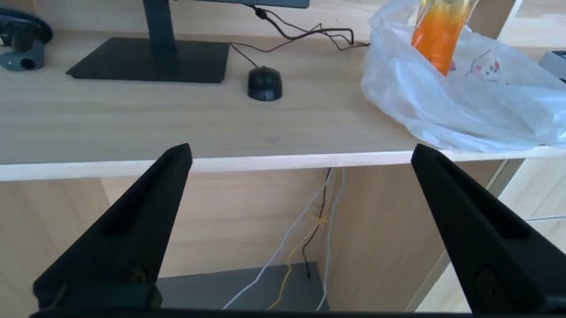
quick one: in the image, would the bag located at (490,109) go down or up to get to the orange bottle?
Up.

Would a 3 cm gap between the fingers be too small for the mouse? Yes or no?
Yes.

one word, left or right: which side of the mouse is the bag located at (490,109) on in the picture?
Right.

